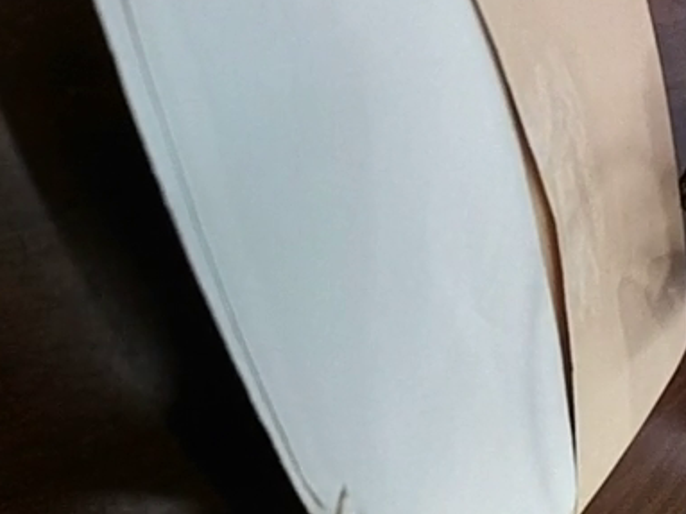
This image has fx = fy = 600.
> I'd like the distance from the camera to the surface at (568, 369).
6.1 in
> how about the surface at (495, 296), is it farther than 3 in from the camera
Yes
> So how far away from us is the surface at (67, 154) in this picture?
2.8 in
